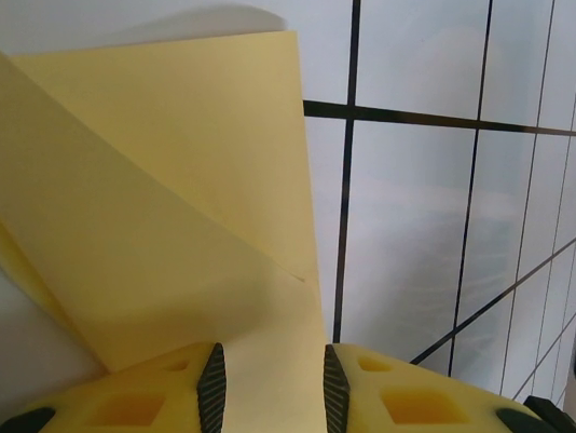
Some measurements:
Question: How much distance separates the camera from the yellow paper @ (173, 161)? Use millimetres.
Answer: About 82 millimetres

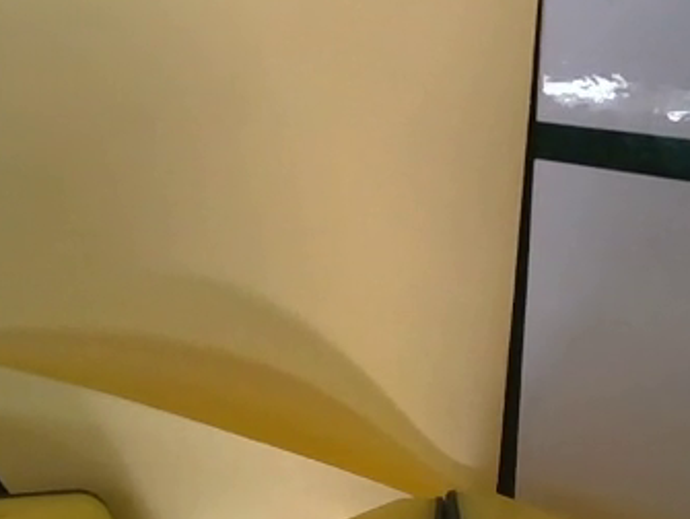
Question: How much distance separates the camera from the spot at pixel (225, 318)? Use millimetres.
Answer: About 119 millimetres

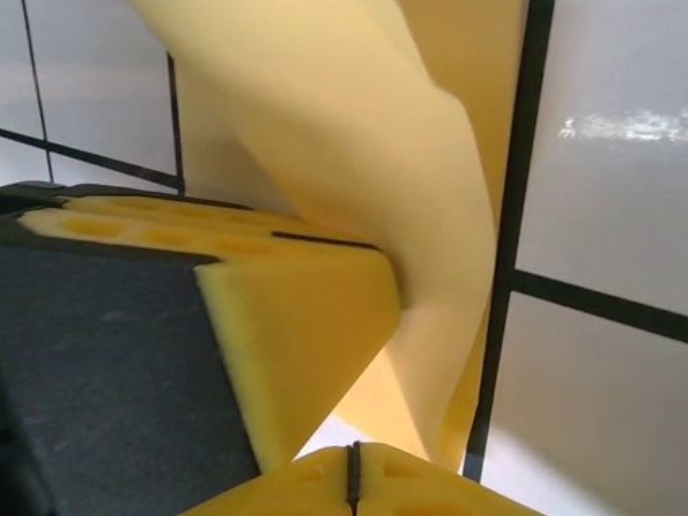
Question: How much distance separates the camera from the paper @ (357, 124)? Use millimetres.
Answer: About 101 millimetres

